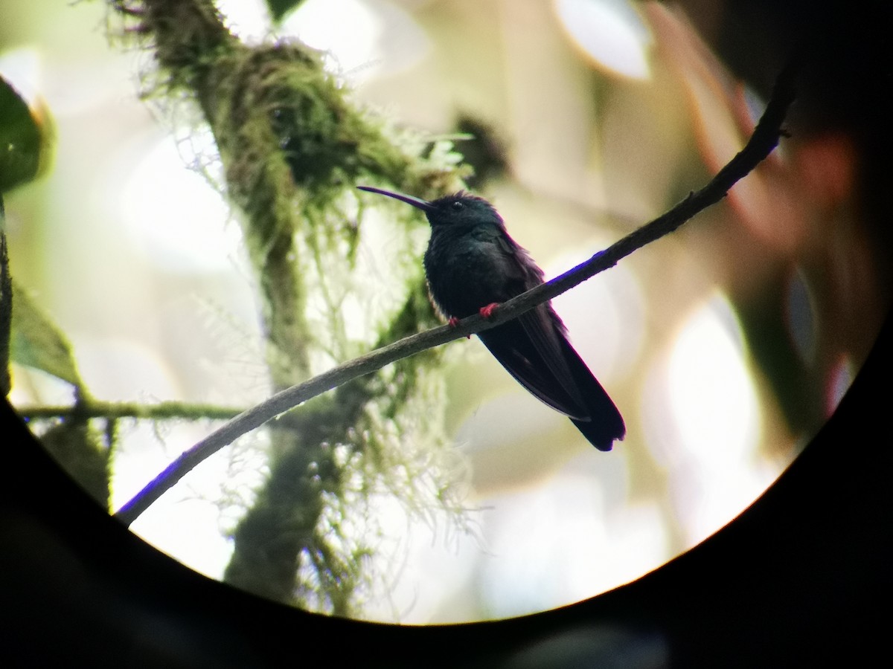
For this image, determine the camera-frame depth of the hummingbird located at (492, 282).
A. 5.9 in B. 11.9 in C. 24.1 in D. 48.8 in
B
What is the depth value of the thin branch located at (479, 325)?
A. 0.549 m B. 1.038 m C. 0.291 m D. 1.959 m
C
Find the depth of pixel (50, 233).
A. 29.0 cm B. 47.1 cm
A
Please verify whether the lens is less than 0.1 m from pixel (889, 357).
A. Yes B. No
B
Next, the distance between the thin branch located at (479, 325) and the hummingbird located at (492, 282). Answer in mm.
20 mm
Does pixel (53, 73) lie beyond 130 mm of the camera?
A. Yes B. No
A
